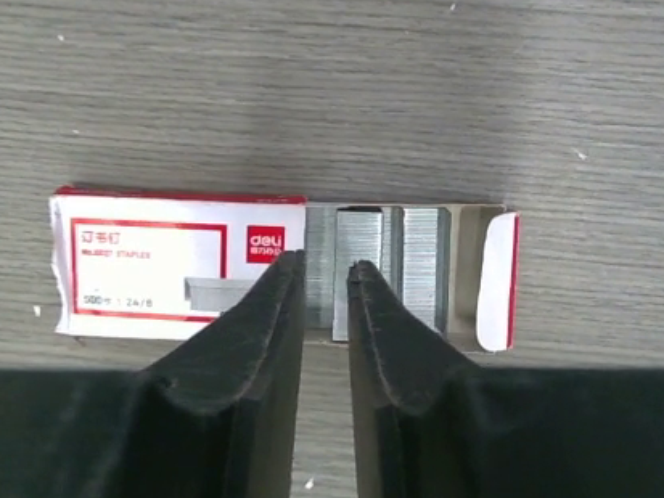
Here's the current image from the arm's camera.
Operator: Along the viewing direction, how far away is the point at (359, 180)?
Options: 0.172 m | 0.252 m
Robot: 0.172 m
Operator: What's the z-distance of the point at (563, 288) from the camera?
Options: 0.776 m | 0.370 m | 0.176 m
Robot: 0.176 m
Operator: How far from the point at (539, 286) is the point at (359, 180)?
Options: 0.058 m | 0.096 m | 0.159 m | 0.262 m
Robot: 0.058 m
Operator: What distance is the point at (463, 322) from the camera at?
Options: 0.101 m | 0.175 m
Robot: 0.175 m
